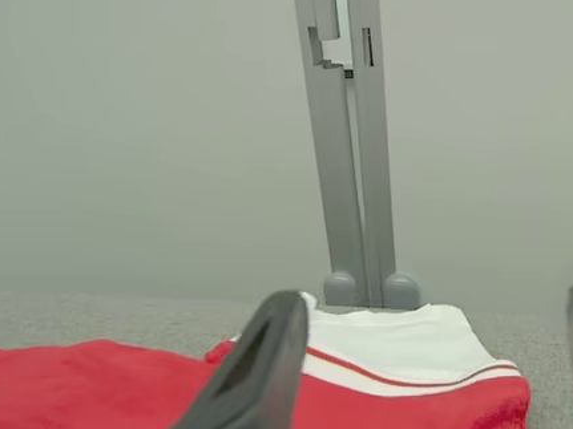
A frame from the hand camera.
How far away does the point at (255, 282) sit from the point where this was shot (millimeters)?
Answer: 789 millimeters.
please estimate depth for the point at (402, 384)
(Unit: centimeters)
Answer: 32.2 centimeters.
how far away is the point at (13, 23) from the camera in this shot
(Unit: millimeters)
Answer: 767 millimeters.
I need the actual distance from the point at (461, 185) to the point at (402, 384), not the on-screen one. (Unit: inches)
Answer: 14.6 inches.
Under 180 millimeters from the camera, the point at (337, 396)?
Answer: No.
